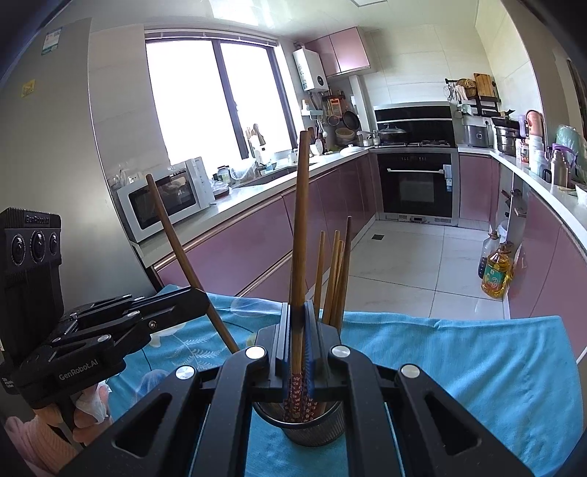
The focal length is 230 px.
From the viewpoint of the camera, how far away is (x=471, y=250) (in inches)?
58.34

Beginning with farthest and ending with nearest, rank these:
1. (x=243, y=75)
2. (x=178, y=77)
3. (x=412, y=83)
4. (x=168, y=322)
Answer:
(x=412, y=83) → (x=243, y=75) → (x=178, y=77) → (x=168, y=322)

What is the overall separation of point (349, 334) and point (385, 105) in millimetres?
2655

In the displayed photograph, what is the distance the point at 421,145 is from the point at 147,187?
218.7cm

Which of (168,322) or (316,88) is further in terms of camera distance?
(316,88)

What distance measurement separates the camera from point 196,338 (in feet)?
1.267

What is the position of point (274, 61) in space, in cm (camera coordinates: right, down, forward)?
(-21.6, -208.7, 177.1)

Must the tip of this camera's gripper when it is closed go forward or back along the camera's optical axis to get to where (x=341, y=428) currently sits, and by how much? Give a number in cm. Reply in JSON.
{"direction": "forward", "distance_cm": 6.3}

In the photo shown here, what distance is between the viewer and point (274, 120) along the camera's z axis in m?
2.011

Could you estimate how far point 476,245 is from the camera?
1.510m

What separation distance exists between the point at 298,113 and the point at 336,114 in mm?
579

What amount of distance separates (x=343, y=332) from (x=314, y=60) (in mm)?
2772

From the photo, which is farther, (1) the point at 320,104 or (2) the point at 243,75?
(1) the point at 320,104

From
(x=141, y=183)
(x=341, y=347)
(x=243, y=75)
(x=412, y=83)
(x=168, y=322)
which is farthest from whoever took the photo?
(x=412, y=83)

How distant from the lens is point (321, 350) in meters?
0.082

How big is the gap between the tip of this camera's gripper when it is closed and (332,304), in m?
0.070

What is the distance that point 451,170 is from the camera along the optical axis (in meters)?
1.604

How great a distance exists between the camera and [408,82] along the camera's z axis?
174.8 centimetres

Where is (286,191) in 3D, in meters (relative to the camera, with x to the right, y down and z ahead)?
(-0.043, -0.331, 1.171)

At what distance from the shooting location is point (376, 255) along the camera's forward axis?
5.931 ft

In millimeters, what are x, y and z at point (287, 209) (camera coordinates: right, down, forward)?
(-38, -239, 1193)

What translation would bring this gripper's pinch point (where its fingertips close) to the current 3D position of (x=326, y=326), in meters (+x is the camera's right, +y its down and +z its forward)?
(0.013, -0.004, -0.031)

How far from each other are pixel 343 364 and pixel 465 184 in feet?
7.491

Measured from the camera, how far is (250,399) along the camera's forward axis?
64mm

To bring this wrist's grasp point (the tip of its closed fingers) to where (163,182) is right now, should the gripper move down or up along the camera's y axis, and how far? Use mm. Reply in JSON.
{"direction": "up", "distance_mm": 339}

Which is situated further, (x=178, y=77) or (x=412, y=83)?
(x=412, y=83)

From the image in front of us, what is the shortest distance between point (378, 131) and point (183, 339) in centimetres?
253.3
